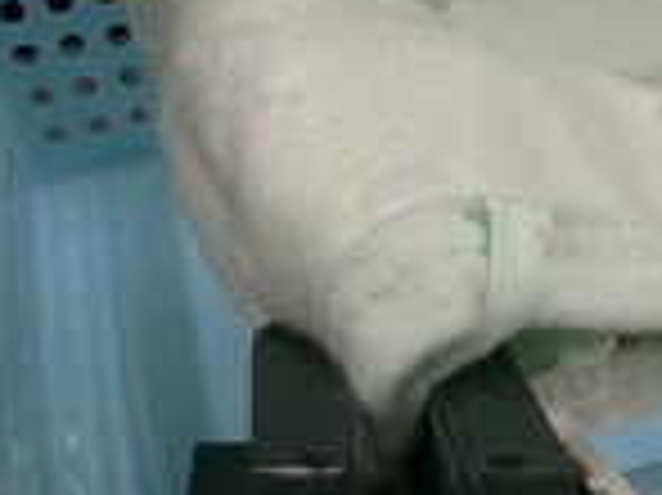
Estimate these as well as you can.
> depth of the point at column 164, row 461
[inches] A rough figure will do. Leave out the unit.
10
> depth of the point at column 430, row 366
[inches] A rough figure will do. Leave out the unit.
4
> depth of the point at column 529, row 452
[inches] A rough figure will do. Leave out the unit.
3
